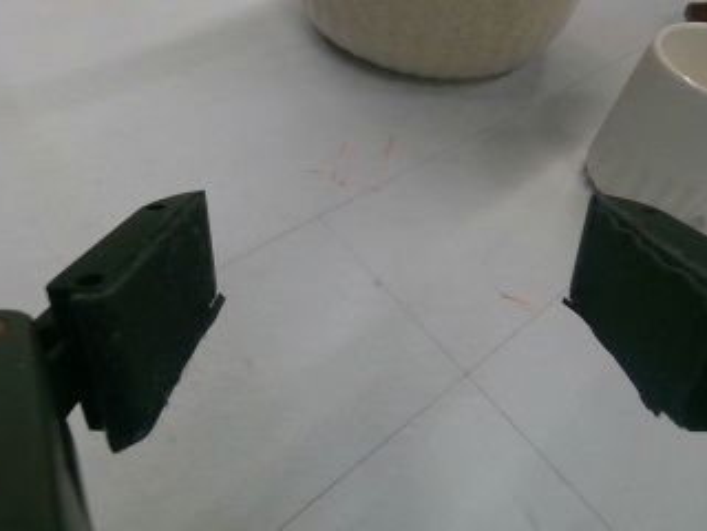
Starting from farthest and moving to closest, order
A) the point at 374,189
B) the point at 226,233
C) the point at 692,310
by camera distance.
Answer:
the point at 374,189
the point at 226,233
the point at 692,310

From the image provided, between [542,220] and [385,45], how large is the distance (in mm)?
124

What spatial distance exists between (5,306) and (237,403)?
0.309 ft

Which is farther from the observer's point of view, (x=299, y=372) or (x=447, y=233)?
(x=447, y=233)

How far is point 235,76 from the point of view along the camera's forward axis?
0.890 ft

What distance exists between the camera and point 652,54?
0.623 ft

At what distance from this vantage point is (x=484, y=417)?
0.550 ft

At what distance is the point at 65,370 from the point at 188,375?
3.92 inches

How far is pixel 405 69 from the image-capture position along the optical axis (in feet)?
0.887

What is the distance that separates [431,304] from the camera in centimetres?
19.4

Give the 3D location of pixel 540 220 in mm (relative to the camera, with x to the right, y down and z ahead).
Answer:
(89, -22, 226)

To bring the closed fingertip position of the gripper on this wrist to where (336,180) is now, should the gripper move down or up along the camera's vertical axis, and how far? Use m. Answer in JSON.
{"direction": "up", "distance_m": 0.036}

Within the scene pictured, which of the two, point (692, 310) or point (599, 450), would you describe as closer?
point (692, 310)

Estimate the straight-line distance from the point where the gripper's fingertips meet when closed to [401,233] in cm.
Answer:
10.8

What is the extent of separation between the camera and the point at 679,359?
7.3cm

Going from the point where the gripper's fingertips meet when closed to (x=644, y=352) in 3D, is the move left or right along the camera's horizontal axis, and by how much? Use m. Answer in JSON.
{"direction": "right", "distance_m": 0.043}

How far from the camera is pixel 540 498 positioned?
0.153 meters

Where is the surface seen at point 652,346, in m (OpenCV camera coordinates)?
(0.050, 0.014, 0.079)

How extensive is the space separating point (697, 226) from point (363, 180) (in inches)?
6.51

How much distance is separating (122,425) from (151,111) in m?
0.212

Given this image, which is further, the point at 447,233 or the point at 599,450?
the point at 447,233

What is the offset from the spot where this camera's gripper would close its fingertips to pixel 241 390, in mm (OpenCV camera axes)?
(-45, 47, 58)

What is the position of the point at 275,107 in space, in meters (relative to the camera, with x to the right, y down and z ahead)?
(-0.042, -0.085, 0.258)

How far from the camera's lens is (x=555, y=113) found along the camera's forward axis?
0.276 m

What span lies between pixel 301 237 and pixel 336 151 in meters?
0.058

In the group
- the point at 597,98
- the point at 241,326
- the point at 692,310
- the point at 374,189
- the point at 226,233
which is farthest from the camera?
the point at 597,98

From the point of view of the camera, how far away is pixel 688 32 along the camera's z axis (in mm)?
206
